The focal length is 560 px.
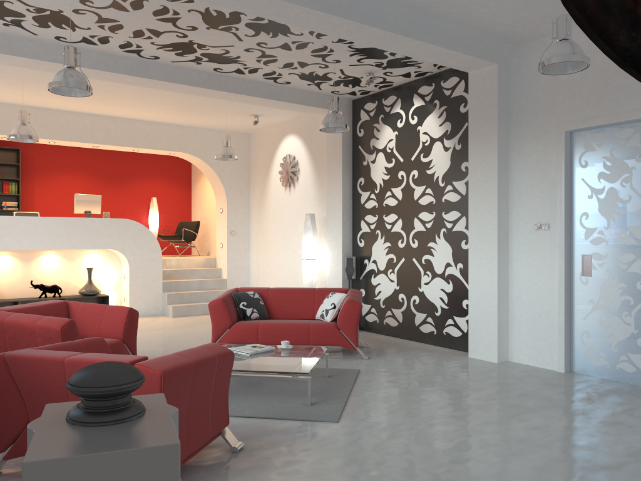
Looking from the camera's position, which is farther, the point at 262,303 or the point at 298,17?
the point at 262,303

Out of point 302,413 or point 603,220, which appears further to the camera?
point 603,220

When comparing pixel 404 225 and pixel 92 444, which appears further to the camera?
pixel 404 225

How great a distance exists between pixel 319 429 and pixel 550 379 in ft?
8.69

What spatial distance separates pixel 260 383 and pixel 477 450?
7.45 feet

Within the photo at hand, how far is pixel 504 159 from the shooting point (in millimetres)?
6189

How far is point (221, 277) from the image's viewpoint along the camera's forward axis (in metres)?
11.1

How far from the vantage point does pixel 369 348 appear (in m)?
6.95

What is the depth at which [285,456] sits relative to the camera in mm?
3482

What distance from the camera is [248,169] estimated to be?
1119 cm

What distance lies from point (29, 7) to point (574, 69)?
4.84 meters

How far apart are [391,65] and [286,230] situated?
161 inches

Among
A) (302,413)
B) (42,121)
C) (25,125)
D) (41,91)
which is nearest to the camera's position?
(302,413)

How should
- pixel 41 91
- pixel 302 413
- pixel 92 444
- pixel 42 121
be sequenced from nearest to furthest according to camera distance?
pixel 92 444, pixel 302 413, pixel 41 91, pixel 42 121

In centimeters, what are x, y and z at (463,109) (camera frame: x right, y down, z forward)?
(174, -159, 676)

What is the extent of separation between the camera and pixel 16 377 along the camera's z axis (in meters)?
3.01

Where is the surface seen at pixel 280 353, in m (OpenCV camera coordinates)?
(-0.38, 1.06, 5.21)

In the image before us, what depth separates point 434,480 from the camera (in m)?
3.14

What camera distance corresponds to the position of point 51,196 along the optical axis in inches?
466

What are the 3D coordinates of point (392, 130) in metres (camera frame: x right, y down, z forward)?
(1.01, -1.54, 7.79)

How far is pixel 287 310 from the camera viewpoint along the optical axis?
275 inches

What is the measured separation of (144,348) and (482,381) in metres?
4.10

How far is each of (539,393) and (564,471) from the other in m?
1.73
